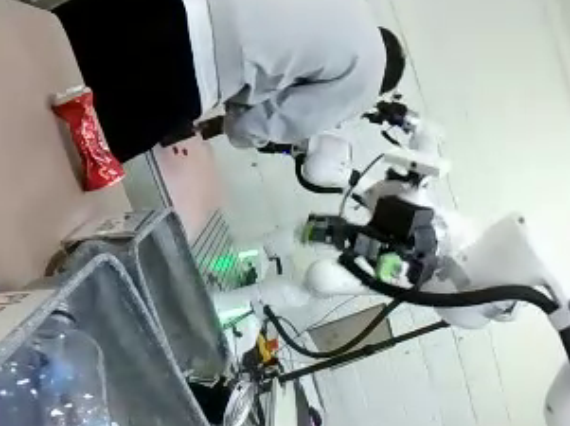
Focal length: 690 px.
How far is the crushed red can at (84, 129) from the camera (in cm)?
83.6
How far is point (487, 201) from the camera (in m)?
3.25
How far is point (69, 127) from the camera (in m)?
0.83
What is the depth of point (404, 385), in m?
3.59
